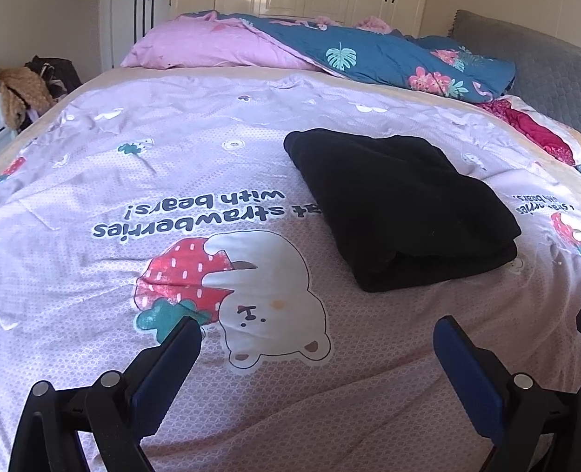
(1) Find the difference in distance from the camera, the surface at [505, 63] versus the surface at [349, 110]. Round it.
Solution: about 48 centimetres
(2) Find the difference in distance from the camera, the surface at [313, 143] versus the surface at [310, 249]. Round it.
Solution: about 7 centimetres
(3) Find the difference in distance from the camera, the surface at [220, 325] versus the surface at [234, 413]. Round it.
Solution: about 5 centimetres
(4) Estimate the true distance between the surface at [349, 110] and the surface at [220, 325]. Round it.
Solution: about 53 centimetres
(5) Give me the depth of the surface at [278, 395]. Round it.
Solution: about 16 centimetres
